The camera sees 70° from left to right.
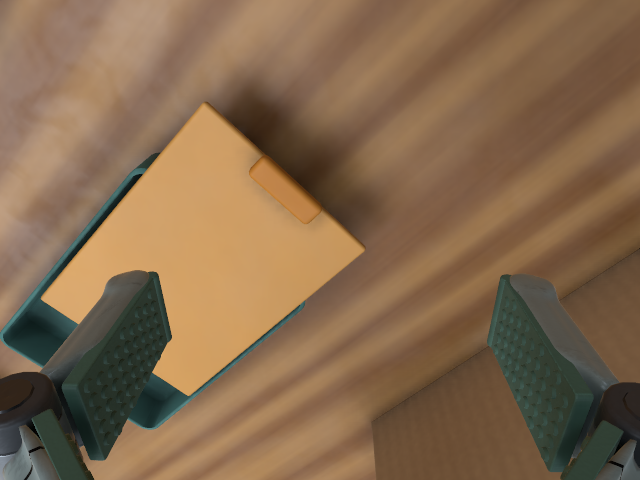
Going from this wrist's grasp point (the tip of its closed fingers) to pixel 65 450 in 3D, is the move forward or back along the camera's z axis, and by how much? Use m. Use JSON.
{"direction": "back", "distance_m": 0.056}

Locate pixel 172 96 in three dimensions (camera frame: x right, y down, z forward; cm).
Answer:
(-8.5, -8.3, 26.3)

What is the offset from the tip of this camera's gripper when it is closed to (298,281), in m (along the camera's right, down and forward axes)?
(-0.015, 0.005, 0.137)

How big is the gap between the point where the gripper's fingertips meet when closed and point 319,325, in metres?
0.21

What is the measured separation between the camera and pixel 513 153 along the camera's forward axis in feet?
0.89

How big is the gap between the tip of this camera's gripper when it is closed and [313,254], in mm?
128

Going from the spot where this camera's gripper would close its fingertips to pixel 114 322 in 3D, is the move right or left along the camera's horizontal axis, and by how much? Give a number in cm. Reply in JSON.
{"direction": "left", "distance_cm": 5.2}

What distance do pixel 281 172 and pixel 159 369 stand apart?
173 mm

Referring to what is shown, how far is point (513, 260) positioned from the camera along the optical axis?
11.99 inches

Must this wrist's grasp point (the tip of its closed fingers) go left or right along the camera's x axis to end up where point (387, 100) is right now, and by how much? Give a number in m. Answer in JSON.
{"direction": "right", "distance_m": 0.036}

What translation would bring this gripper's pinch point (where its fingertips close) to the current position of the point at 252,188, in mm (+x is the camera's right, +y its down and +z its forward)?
(-38, -47, 110)

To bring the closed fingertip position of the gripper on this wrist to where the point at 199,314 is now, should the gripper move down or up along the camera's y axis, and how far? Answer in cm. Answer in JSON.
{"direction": "down", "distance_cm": 2.8}

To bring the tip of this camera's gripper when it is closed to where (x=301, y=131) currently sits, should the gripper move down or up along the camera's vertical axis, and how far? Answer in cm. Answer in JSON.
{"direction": "up", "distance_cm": 8.4}

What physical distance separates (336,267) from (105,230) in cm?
13.4

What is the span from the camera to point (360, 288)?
32.0cm

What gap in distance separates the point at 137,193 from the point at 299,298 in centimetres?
11.0

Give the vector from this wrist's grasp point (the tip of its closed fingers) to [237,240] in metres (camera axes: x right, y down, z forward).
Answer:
(-0.049, -0.019, 0.125)

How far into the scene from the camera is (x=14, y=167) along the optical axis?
11.32 inches

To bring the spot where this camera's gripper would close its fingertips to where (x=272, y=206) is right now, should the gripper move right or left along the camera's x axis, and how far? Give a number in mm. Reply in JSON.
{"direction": "left", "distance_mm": 28}

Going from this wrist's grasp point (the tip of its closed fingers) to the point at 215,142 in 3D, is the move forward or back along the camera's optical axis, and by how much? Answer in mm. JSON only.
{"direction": "forward", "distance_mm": 98}
